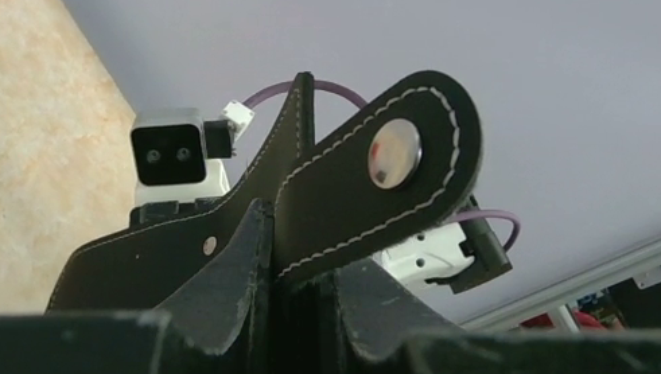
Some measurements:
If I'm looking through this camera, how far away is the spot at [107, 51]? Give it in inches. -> roughly 37.2 inches
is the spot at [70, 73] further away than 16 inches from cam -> yes
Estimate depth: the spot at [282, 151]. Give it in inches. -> roughly 5.7 inches
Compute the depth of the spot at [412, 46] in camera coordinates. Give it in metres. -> roughly 0.862 metres
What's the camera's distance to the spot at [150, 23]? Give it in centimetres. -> roughly 91.8 centimetres
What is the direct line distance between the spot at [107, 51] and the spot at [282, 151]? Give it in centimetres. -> roughly 90.5 centimetres
